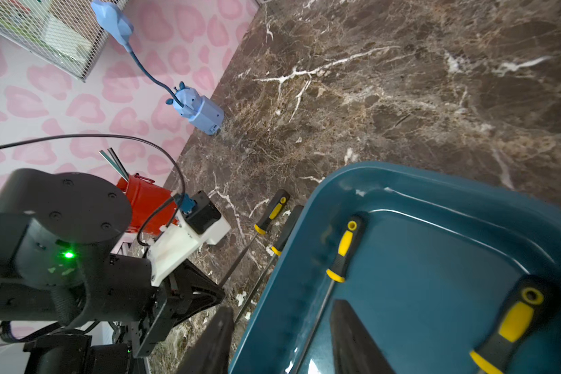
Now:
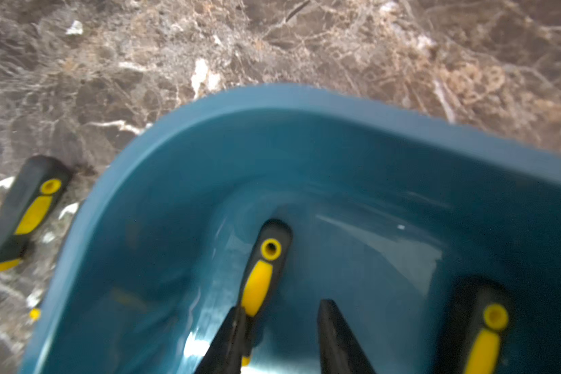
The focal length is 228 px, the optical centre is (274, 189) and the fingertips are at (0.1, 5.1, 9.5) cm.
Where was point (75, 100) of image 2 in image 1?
[295, 168]
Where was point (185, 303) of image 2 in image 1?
[331, 255]
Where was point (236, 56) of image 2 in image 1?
[367, 145]
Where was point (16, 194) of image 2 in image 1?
[270, 205]
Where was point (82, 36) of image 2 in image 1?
[301, 142]
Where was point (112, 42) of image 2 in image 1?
[312, 144]
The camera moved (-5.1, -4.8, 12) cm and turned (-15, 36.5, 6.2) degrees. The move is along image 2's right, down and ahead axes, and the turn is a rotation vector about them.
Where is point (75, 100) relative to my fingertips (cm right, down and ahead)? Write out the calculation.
Match in image 1: (295, 168)
Lens distortion: small
Corrected for the turn = (295, 168) rotated by (15, -36.5, -6.2) degrees = (123, 100)
Disparity in x = 123 - 75 = 48 px
Pixels from centre = 123 - 274 = -151 px
Depth = (focal length × move right - pixels from centre × move ahead) / disparity = (228 × (-5.1) - (-151) × 12) / 48 = (-1162.8 - (-1812)) / 48 = 649.2 / 48 = 13.5 cm
Right of the camera ≈ -11.8 cm
Down from the camera ≈ -4.9 cm
Offset = (right, down, depth) - fingertips = (-11.8, -4.9, 13.5) - (0.1, 5.1, 9.5) = (-11.9, -10.0, 4.0) cm
Would the fingertips close on that exact spot? no
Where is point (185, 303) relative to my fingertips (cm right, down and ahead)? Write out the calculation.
Match in image 1: (331, 255)
Lens distortion: small
Corrected for the turn = (331, 255) rotated by (15, -36.5, -6.2) degrees = (184, 195)
Disparity in y = 195 - 303 = -108 px
Pixels from centre = 195 - 189 = 6 px
Depth = (focal length × move down - pixels from centre × move ahead) / disparity = (228 × (-4.8) - 6 × 12) / (-108) = (-1094.4 - 72) / (-108) = -1166.4 / (-108) = 10.8 cm
Right of the camera ≈ -4.2 cm
Down from the camera ≈ 5.0 cm
Offset = (right, down, depth) - fingertips = (-4.2, 5.0, 10.8) - (0.1, 5.1, 9.5) = (-4.3, -0.1, 1.3) cm
Would the fingertips close on that exact spot? maybe
